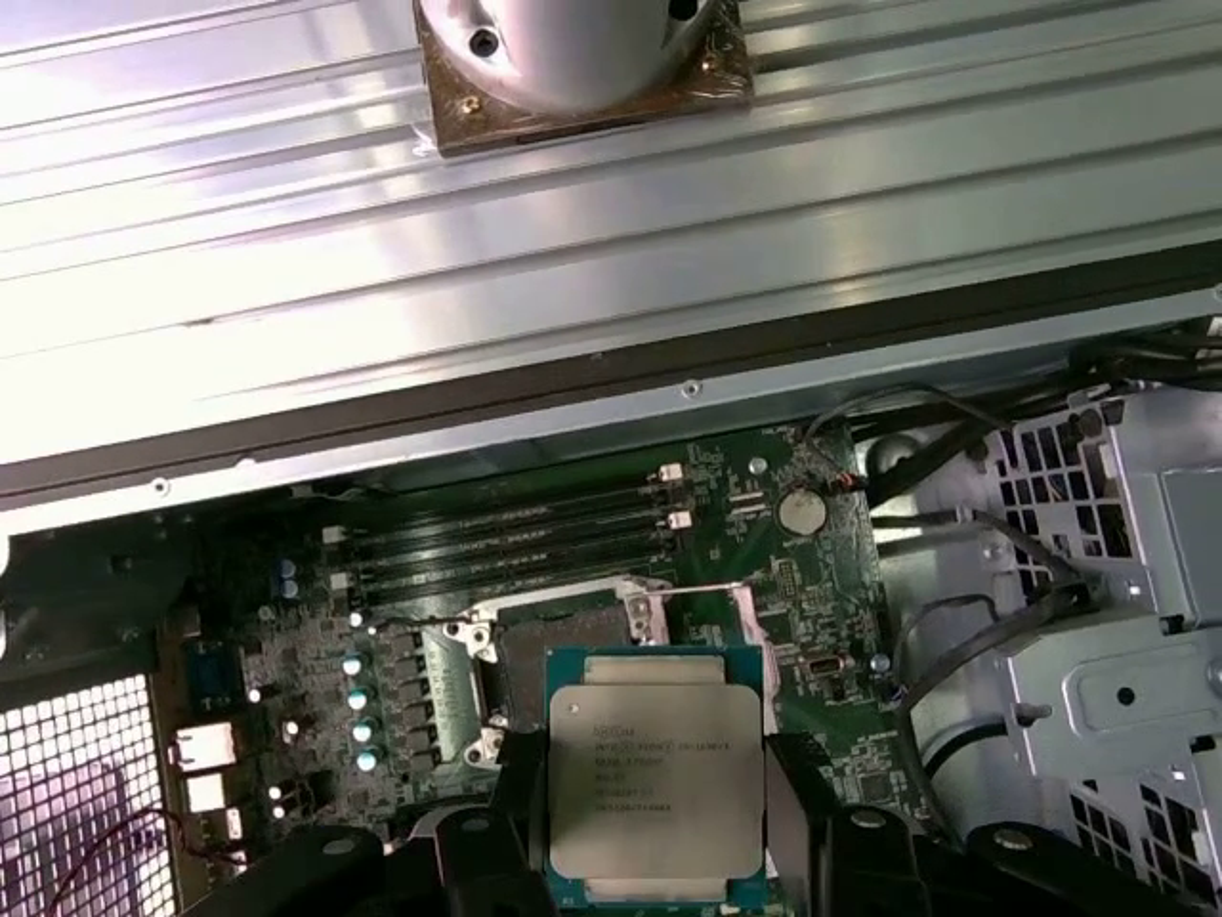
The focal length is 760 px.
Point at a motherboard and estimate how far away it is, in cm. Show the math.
Position in the image: (392, 619)
Endpoints: (231, 654), (887, 616)
Span in pixels = sqrt((887 - 231)**2 + (654 - 616)**2) = 657 px
Physical span ~ 29.0 cm
Distance = focal length * physical span / span in pixels = 760 * 29.0 / 657 = 33.5 cm
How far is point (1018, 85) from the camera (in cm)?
36.8
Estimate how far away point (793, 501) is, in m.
0.330
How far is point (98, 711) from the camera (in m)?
0.270
